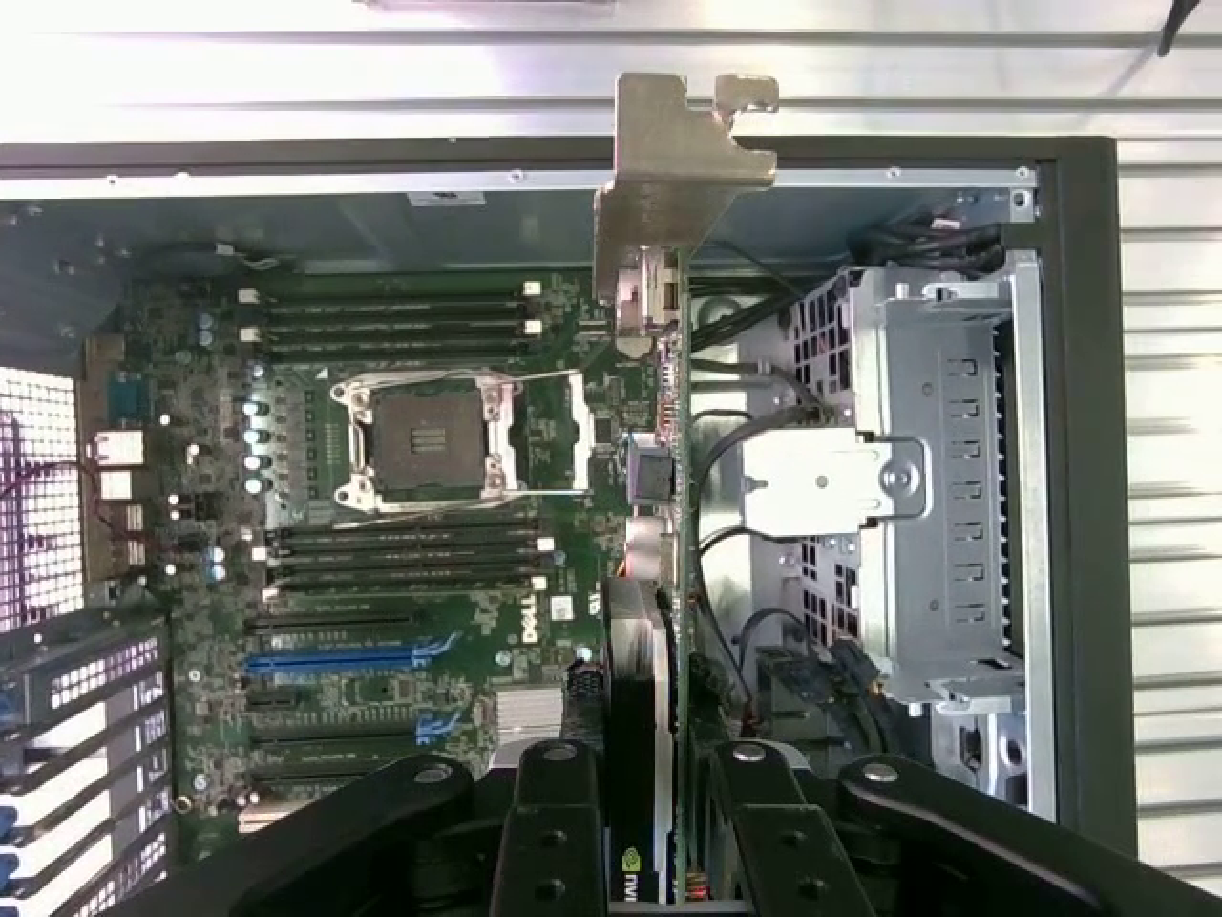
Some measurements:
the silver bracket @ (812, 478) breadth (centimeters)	4.8
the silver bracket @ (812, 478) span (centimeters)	8.5
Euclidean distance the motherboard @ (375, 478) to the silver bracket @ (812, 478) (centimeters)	22.6
